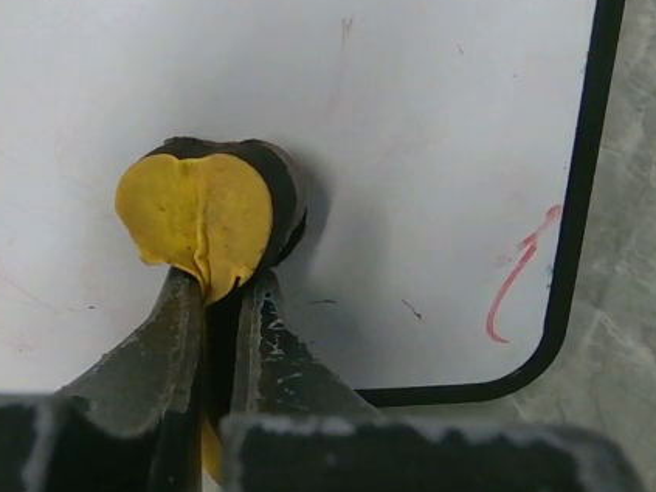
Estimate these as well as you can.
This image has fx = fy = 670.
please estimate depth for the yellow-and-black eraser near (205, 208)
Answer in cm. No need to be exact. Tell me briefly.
It's roughly 12 cm from the lens.
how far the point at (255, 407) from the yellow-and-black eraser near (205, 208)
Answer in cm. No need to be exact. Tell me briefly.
Around 6 cm.
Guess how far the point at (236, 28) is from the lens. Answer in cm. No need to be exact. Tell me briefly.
Looks like 14 cm.
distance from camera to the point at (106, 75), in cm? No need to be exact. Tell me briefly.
Its depth is about 14 cm.
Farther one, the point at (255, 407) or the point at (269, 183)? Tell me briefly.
The point at (269, 183) is farther.
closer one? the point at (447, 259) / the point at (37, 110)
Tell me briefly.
The point at (37, 110) is nearer the lens.
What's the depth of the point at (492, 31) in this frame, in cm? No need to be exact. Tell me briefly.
15 cm or so.
